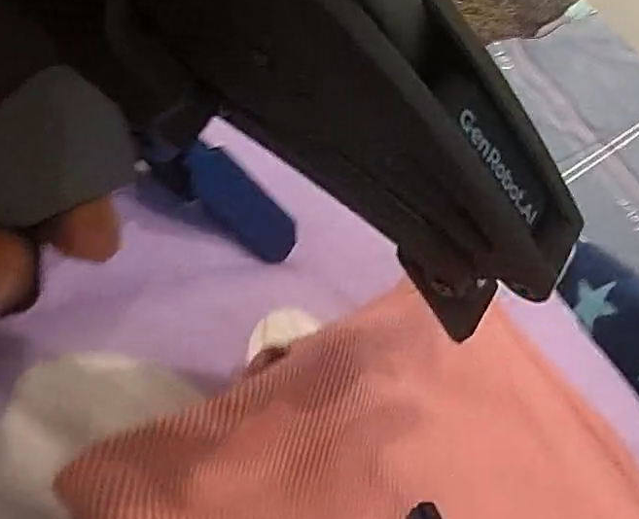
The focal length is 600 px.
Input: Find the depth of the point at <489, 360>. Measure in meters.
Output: Depth: 0.239 meters.
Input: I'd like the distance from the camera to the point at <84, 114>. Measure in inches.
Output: About 3.3 inches.
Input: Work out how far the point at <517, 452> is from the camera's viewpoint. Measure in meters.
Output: It's about 0.206 meters away.
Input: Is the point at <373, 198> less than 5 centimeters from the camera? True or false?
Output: false
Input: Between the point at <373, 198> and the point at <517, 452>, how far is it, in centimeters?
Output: The distance is about 14.3 centimeters.
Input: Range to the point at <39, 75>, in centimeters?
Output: That's 7.7 centimeters.
